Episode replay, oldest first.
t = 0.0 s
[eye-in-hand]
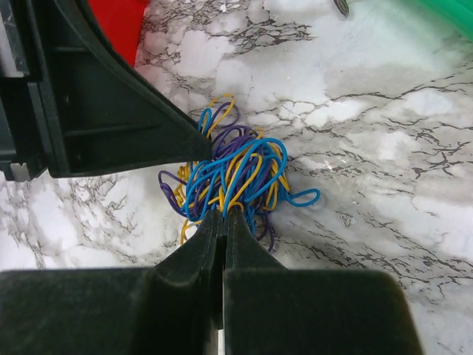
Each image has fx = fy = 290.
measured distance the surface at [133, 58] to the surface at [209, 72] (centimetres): 10.9
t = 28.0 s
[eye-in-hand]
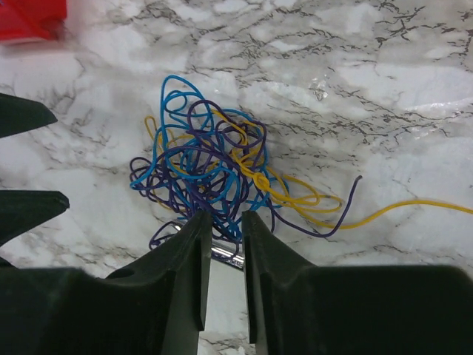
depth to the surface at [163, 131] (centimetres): 22.3
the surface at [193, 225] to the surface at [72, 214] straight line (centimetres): 23.1
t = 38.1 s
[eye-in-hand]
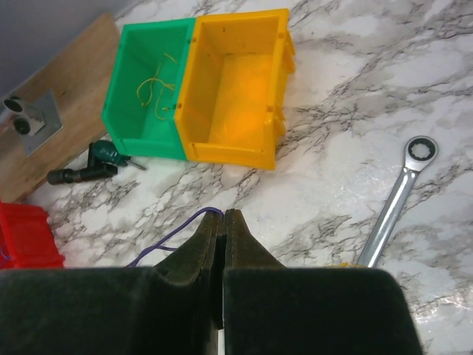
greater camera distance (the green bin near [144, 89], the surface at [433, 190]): green bin near [144, 89]
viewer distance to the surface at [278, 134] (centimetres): 37.0
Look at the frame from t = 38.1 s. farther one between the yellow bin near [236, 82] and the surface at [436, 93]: yellow bin near [236, 82]
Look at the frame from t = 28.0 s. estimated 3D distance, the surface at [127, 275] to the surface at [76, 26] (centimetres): 27.0
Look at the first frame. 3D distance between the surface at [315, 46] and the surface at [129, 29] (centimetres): 19.8
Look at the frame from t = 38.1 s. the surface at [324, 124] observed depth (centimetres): 36.6
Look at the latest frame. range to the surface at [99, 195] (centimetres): 47.6
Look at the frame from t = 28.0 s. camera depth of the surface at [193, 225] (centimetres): 11.6
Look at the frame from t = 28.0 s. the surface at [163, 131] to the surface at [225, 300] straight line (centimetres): 14.1
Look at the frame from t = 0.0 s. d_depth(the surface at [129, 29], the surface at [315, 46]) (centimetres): 10.2
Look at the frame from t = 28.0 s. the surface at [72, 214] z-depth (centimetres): 29.2
